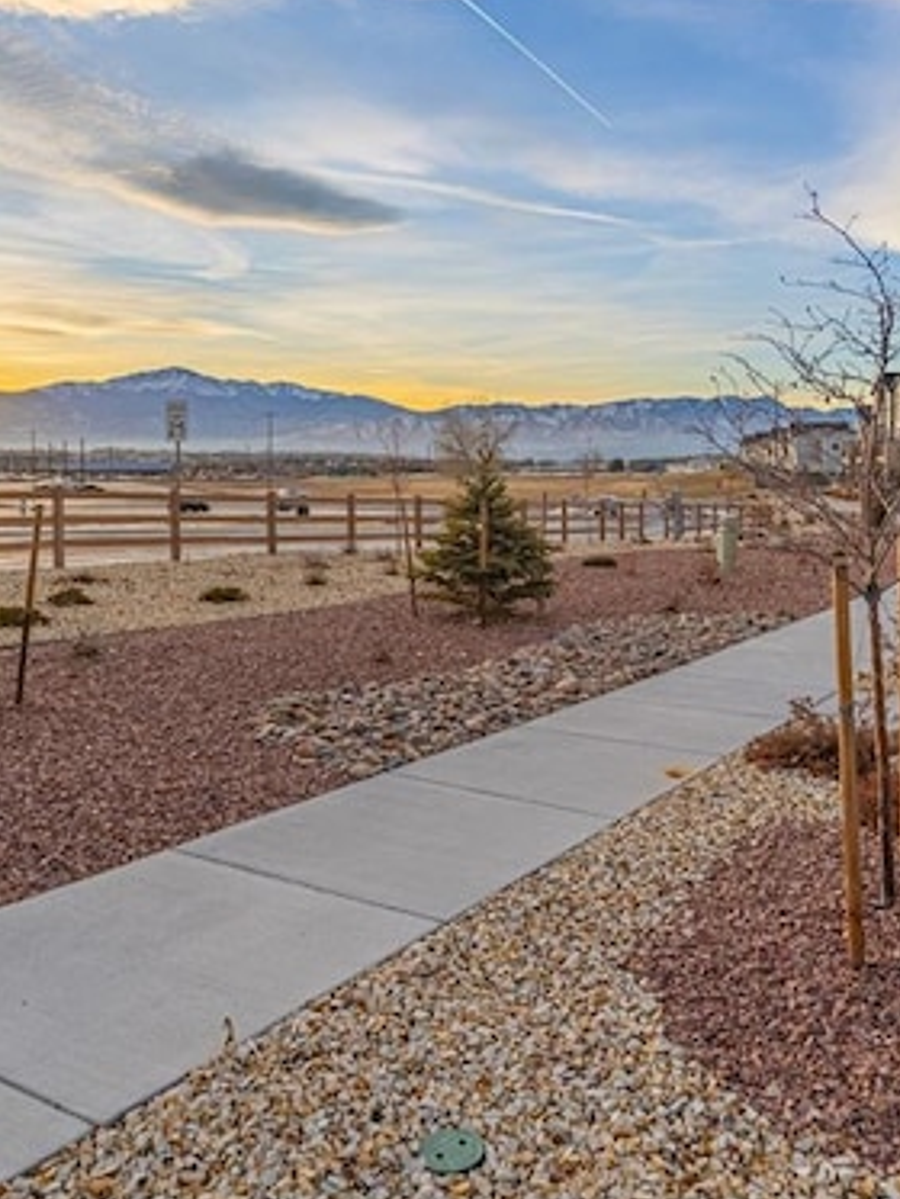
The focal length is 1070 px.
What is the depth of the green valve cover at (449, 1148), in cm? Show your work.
Endpoints: (419, 1150), (486, 1150)
Actual span ≈ 17.2 cm
Apparent span = 486 - 419 = 67 px
Distance from the camera = focal length · actual span / apparent span = 1070 · 17.2 / 67 = 274.7 cm
